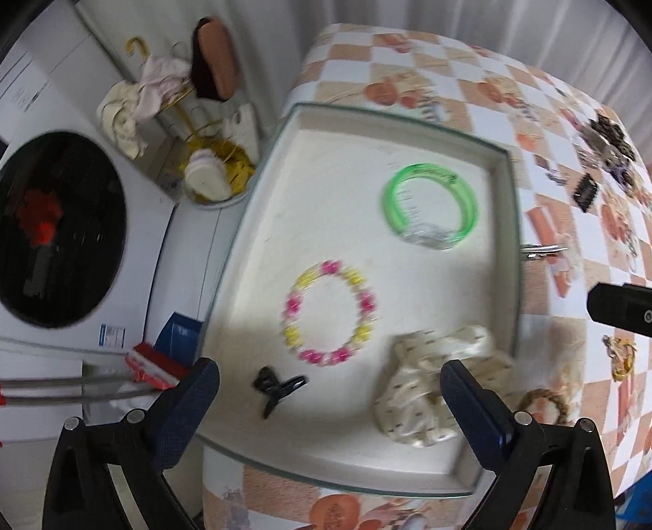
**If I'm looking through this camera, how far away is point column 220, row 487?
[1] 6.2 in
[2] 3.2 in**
[1] 6.2 in

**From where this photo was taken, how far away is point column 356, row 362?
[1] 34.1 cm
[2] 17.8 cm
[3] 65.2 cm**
[2] 17.8 cm

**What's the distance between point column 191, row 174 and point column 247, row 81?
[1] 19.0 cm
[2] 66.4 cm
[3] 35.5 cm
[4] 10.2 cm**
[3] 35.5 cm

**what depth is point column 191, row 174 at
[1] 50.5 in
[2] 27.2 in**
[2] 27.2 in

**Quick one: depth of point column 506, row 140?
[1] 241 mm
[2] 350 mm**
[1] 241 mm

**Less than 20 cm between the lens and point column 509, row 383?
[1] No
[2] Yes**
[2] Yes

